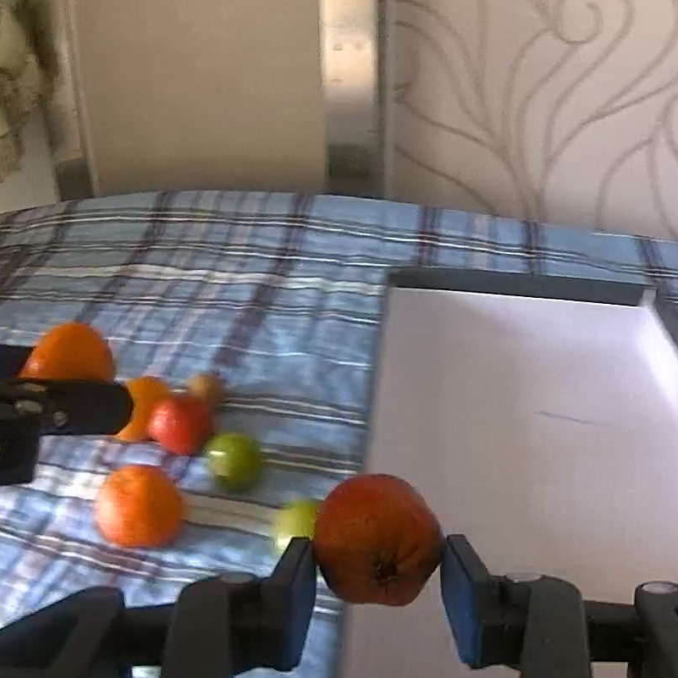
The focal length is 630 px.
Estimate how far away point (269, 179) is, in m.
0.623
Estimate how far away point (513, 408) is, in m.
0.334
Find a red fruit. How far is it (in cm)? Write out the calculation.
Location: (375, 536)
Edge pixels: (374, 602), (381, 474)
Span in the image = √((381 − 374)² + (602 − 474)²) = 128 px
Physical span ≈ 3.0 cm
Distance from the camera = focal length × physical span ÷ span in the image = 630 × 3.0 ÷ 128 = 14.8 cm
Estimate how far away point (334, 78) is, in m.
0.537
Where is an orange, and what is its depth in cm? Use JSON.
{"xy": [140, 509], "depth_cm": 24.9}
